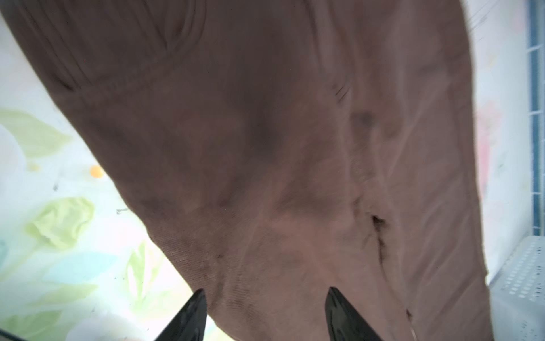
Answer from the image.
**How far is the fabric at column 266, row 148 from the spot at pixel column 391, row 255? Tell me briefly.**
approx 0.234 m

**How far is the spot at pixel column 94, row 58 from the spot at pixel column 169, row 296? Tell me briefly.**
approx 0.167 m

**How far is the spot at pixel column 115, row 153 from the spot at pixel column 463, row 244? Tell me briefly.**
approx 0.573 m

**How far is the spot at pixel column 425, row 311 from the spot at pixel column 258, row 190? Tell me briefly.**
approx 0.453 m

